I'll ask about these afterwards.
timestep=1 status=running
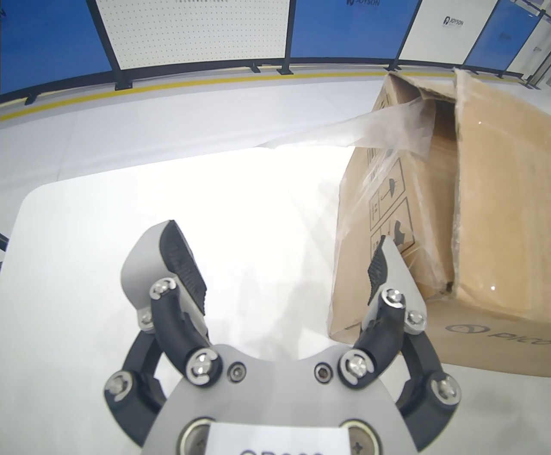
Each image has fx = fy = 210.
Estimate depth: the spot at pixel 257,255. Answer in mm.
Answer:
Approximately 255 millimetres
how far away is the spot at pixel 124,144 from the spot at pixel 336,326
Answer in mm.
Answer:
Approximately 1615 millimetres
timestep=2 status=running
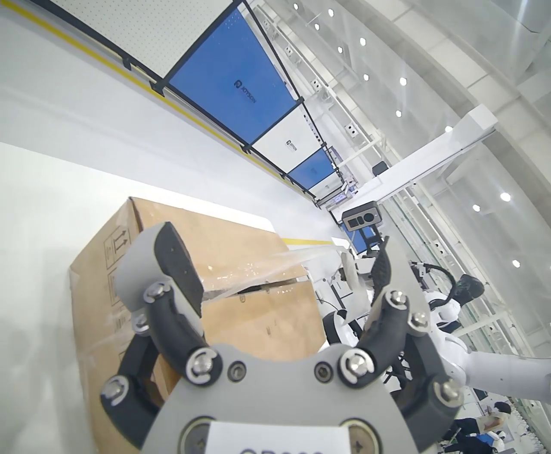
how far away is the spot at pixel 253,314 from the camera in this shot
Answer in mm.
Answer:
Approximately 251 millimetres
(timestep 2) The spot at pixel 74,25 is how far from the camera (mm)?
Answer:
Approximately 1257 millimetres
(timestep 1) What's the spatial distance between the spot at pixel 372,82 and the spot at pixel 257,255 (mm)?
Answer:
Approximately 2711 millimetres
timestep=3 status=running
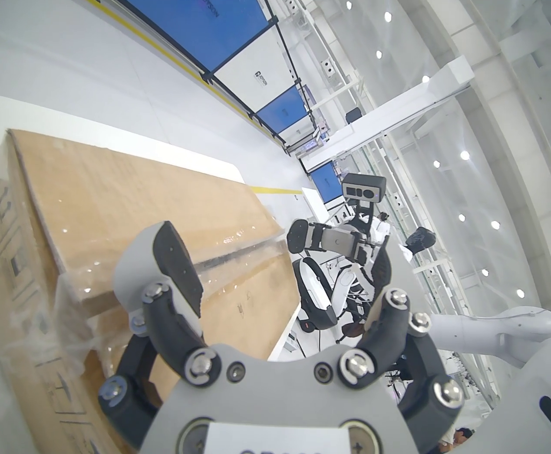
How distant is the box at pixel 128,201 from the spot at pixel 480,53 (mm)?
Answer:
Approximately 8995 millimetres
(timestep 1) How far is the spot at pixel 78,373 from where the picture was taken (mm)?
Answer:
Approximately 172 millimetres
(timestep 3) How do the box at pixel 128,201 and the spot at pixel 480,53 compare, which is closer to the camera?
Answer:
The box at pixel 128,201
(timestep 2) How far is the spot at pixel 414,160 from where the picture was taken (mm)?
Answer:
Approximately 6574 millimetres
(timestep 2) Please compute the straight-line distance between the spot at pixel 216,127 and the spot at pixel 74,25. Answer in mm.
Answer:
Approximately 1581 millimetres
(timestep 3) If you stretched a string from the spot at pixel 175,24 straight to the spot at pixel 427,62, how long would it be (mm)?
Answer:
Approximately 7935 millimetres
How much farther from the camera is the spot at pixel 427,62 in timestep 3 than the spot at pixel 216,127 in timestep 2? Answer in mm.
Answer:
3354 millimetres
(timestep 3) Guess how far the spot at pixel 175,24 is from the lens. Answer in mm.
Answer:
Approximately 1904 millimetres
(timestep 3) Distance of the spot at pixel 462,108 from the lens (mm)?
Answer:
Approximately 6232 millimetres
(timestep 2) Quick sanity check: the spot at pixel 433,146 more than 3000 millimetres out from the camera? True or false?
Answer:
True
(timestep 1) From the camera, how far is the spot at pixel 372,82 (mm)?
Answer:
Approximately 2173 millimetres
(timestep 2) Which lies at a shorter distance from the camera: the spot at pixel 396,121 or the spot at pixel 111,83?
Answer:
The spot at pixel 111,83
